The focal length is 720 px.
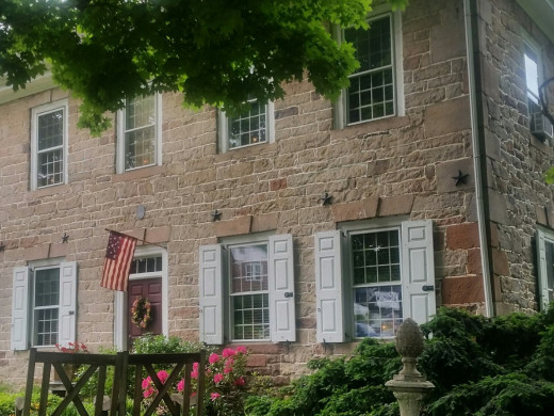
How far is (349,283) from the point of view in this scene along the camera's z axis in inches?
387

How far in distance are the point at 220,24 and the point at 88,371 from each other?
295 centimetres

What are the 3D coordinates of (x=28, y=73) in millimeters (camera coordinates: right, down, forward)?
(-2451, -1329, 6999)

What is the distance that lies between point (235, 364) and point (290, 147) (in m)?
3.21

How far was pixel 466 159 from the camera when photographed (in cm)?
923

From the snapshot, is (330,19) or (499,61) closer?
(330,19)

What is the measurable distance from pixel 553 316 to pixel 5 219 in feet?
33.4

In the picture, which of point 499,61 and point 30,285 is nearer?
point 499,61

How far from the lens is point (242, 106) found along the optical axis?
7238mm

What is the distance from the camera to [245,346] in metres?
10.5

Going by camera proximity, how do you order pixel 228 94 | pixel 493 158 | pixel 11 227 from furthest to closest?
pixel 11 227
pixel 493 158
pixel 228 94

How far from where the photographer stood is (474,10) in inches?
378

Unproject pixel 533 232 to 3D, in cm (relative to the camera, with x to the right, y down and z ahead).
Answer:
(367, 35, 1055)

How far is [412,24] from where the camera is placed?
9.92 metres

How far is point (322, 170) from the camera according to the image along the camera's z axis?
403 inches

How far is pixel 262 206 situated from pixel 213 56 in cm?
423

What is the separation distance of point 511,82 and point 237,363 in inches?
219

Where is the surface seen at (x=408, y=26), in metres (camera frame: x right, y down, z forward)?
(1.77, -2.45, 9.93)

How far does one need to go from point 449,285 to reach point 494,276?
0.55 meters

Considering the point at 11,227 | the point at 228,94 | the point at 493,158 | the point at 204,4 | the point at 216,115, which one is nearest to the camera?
the point at 204,4

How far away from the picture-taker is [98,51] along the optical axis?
7002 millimetres

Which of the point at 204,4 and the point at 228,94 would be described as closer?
the point at 204,4

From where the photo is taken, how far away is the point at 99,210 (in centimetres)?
1236
